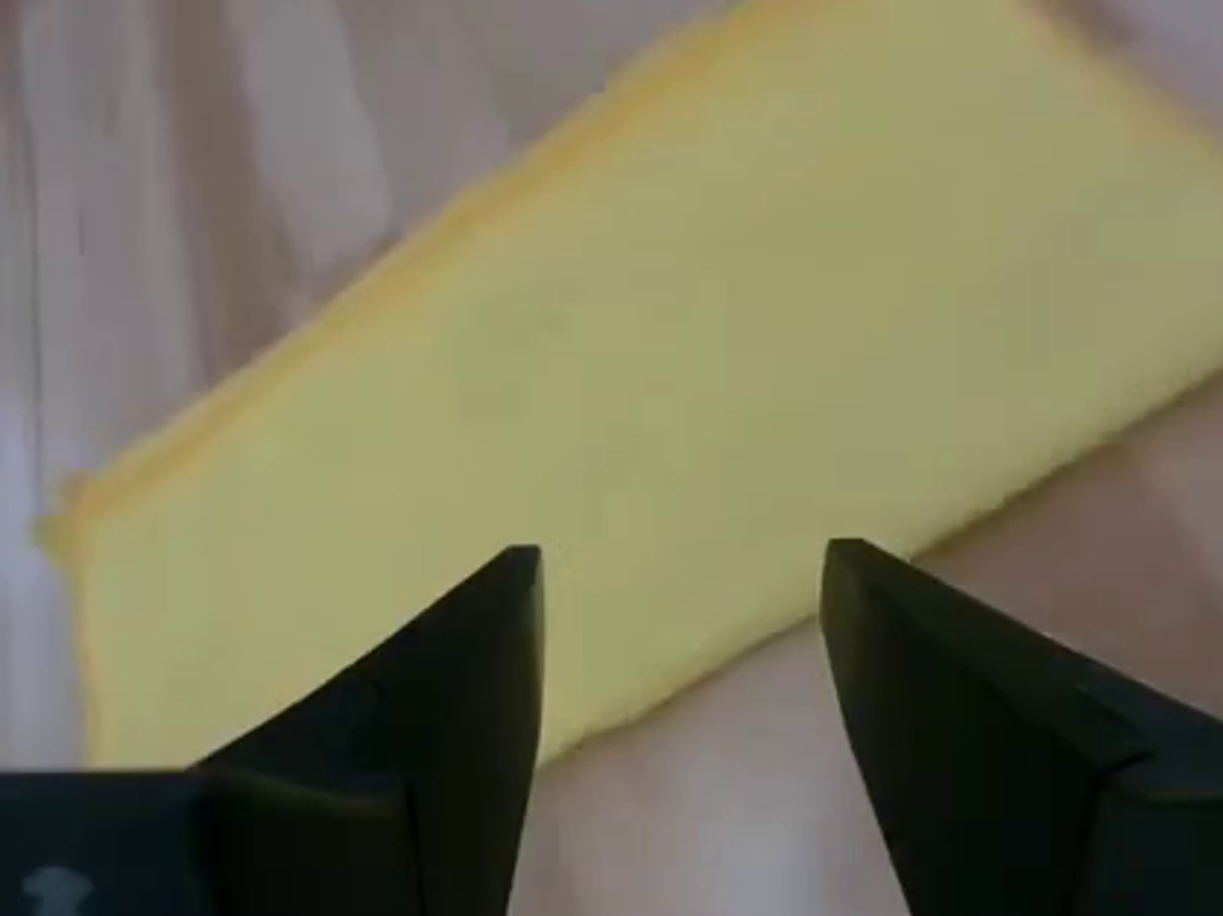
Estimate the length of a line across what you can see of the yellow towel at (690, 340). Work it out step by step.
Actual size ~ 30.6 cm
Edges: (90, 702), (1128, 78)
Size in the image = sqrt((1128 - 90)**2 + (702 - 78)**2) = 1211 px
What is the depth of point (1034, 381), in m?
0.18
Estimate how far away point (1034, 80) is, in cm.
19.4
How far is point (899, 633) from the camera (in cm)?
8.3
